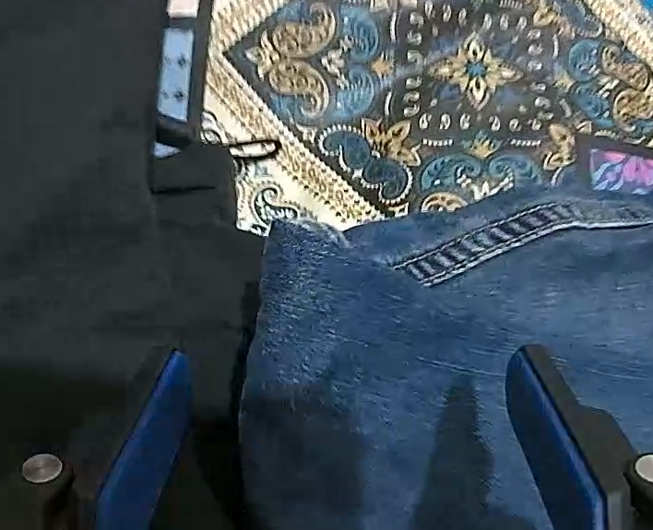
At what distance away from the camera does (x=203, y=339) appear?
0.401ft

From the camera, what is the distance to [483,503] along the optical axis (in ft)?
0.418

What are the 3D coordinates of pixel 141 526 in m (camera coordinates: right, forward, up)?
(-0.029, 0.080, -0.042)

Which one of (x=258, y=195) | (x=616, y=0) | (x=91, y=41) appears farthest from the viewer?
(x=616, y=0)

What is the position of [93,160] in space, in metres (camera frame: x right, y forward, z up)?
(-0.054, 0.122, 0.023)

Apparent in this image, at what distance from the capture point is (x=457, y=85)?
0.725 feet

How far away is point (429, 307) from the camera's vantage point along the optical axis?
137 mm

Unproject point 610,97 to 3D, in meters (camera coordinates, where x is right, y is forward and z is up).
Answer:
(0.124, 0.218, 0.072)

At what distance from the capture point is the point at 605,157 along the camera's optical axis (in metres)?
0.209

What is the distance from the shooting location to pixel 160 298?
123 mm

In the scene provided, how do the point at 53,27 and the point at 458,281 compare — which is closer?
the point at 53,27

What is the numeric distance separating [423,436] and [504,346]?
3.7 centimetres

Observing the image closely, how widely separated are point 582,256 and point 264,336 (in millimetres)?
111

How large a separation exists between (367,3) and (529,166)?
95mm

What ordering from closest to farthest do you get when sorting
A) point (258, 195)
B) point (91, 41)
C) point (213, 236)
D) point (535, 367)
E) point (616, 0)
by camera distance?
point (535, 367) → point (91, 41) → point (213, 236) → point (258, 195) → point (616, 0)

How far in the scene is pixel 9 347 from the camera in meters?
0.099

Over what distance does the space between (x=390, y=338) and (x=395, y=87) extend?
0.132 meters

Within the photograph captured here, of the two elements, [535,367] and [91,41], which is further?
[91,41]

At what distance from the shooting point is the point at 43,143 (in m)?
0.114

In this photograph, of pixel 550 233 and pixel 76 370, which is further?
pixel 550 233

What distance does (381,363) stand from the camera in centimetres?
12.5

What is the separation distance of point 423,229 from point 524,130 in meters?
0.079

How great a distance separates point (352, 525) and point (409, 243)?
8.3 centimetres
